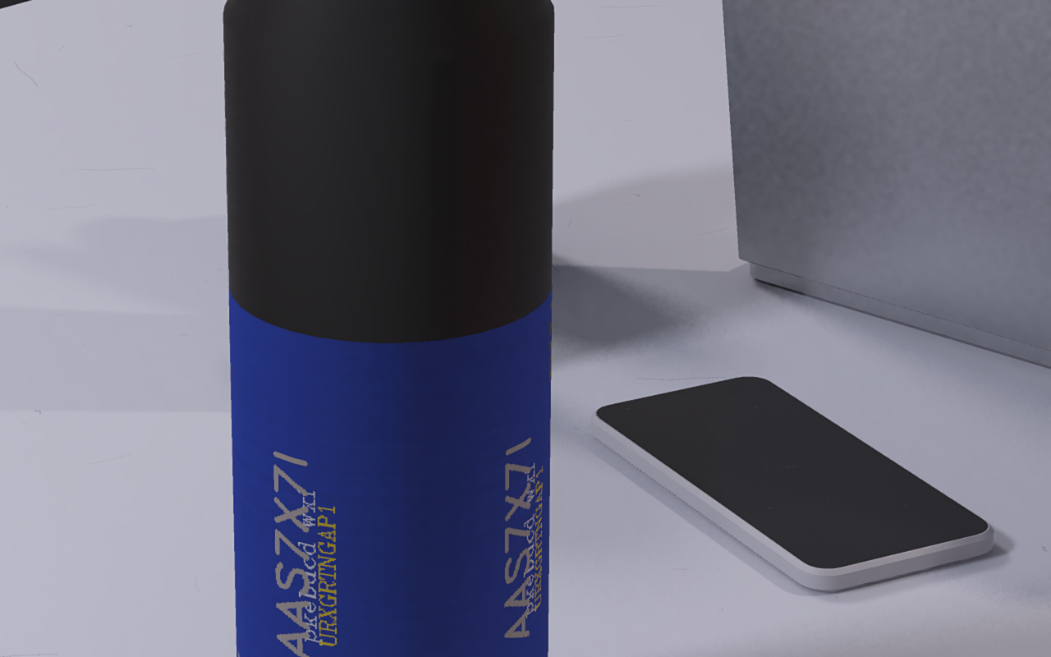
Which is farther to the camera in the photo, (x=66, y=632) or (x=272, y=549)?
(x=66, y=632)

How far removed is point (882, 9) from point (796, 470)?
7.20 inches

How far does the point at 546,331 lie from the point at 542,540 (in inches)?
2.43

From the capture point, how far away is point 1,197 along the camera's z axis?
161.2 cm

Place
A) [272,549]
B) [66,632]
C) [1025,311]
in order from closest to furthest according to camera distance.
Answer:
[272,549] < [66,632] < [1025,311]

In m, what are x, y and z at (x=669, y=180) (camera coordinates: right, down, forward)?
(0.058, -0.060, 1.636)

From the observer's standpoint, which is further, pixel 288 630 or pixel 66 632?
pixel 66 632

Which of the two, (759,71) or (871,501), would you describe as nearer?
(871,501)

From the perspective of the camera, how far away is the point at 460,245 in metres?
1.061

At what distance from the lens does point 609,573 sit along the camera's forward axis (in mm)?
1296

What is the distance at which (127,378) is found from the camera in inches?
56.77

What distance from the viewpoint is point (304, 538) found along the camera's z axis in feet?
3.590

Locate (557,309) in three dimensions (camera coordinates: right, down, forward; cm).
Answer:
(1.2, -0.7, 150.6)

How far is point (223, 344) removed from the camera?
1472 mm

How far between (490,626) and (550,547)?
20.7cm

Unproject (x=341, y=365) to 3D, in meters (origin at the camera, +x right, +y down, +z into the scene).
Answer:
(-0.048, 0.010, 1.070)

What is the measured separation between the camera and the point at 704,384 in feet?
4.655

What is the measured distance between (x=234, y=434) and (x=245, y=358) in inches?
1.14

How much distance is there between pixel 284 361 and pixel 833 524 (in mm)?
291

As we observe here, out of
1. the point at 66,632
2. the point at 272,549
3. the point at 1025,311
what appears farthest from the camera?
the point at 1025,311

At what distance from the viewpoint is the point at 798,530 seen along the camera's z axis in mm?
1308

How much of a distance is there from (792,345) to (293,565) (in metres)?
0.412

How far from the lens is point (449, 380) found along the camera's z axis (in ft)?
3.523
